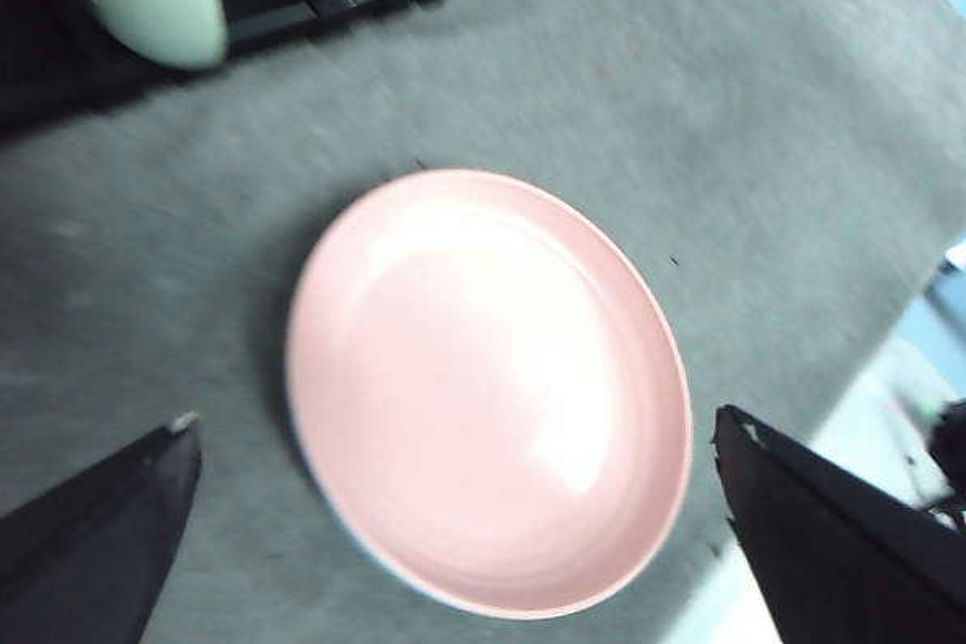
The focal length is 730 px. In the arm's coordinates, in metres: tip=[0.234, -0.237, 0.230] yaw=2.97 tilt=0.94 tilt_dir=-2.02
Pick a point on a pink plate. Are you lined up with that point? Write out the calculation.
Pink plate: pixel (488, 385)
Going straight down, the gripper lands at: (274, 582)
Gap right in the picture: about 0.090 m
Gap up in the picture: about 0.090 m
Picture right, in the arm's axes = (cos(yaw), sin(yaw)) = (cos(2.97), sin(2.97)) = (-0.985, 0.171)
Picture up, in the arm's axes = (-sin(yaw), cos(yaw)) = (-0.171, -0.985)
Move = gap right * picture right + gap up * picture up = 0.090 * (-0.985, 0.171) + 0.090 * (-0.171, -0.985) = (-0.104, -0.073) m
Goal = tip + move = (0.234, -0.237) + (-0.104, -0.073) = (0.130, -0.310) m
Length of the move = sqrt((-0.104)^2 + (-0.073)^2) = 0.127 m
Lined up (within 0.02 m)? 0.127 >= 0.02, so no
